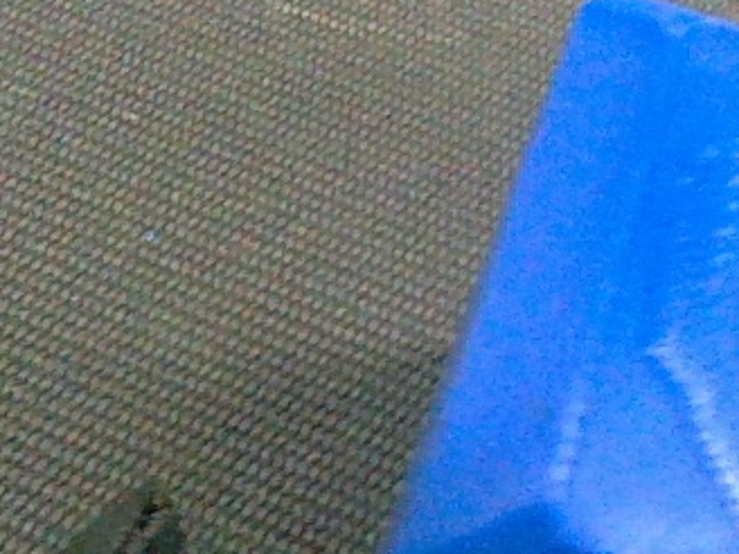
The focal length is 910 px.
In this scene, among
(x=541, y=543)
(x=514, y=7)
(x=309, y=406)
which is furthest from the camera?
(x=514, y=7)

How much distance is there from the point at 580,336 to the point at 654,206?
0.043 feet

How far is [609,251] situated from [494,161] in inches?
2.68

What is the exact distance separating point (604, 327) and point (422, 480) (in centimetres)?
1.8

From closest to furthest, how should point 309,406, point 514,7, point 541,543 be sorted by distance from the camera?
point 541,543 → point 309,406 → point 514,7

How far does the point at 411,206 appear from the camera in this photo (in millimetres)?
122

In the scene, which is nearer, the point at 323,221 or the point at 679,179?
the point at 679,179

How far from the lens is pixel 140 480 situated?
0.10 meters

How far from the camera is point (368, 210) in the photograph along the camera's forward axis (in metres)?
0.13

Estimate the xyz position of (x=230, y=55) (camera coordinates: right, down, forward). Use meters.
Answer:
(-0.020, -0.032, 0.134)

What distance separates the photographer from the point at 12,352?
0.11 metres

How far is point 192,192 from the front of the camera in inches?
4.80

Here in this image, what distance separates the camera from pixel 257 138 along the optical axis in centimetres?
12.6

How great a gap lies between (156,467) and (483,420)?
0.06 meters

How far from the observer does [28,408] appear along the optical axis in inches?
4.17

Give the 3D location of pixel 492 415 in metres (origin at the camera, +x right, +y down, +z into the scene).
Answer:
(0.008, 0.010, 0.061)

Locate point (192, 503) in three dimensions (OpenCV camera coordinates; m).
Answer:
(-0.020, 0.026, 0.104)

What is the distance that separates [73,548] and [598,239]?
61 millimetres

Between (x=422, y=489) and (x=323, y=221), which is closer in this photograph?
(x=422, y=489)

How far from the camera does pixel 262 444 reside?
0.352 feet

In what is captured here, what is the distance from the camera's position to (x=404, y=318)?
11.9cm

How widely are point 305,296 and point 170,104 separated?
1.39 inches

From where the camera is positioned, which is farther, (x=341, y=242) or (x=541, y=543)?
(x=341, y=242)
